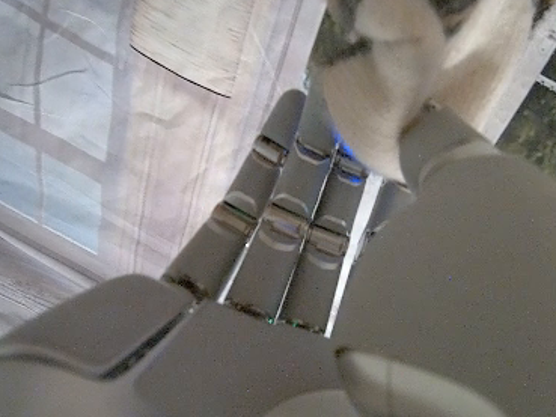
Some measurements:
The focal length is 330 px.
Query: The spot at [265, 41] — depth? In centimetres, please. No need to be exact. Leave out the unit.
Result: 34
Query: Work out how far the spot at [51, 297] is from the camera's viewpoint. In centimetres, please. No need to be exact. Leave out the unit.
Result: 58
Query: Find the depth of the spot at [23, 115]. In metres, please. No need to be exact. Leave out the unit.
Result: 0.47
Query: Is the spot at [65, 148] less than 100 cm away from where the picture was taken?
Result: yep
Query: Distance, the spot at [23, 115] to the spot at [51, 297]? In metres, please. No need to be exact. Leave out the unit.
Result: 0.26
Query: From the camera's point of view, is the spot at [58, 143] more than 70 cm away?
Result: nope
